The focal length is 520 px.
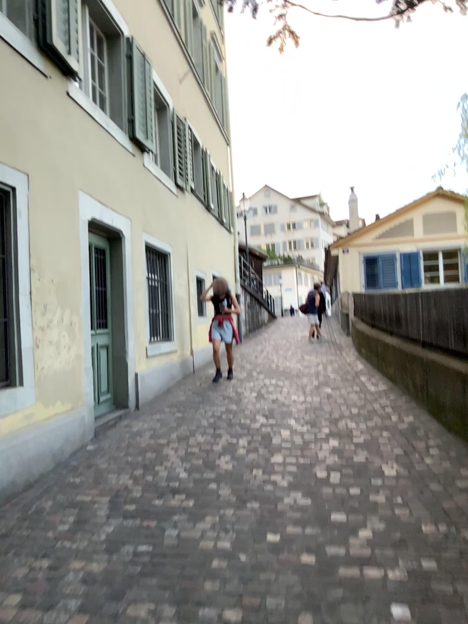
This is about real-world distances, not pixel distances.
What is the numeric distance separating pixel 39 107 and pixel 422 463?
13.3ft

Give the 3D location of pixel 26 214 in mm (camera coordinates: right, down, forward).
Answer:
(-1528, -672, 3842)

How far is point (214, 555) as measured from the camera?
2.70m

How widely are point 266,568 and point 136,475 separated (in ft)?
5.22

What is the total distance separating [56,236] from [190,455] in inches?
84.8

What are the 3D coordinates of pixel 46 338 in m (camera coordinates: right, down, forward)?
(-1.48, 0.27, 4.11)

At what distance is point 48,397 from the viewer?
13.4 ft

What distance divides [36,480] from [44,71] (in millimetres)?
3167

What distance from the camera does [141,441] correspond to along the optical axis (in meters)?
4.87

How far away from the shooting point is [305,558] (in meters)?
2.66

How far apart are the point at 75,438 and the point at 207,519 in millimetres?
1889

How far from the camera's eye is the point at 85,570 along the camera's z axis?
2.57 meters

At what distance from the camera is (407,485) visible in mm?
3562

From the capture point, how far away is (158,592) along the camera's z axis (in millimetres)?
2418

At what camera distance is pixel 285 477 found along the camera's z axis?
12.6 feet

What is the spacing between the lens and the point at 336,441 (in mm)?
4832

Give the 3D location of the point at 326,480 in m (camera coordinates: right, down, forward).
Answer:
(0.70, 1.30, 3.85)
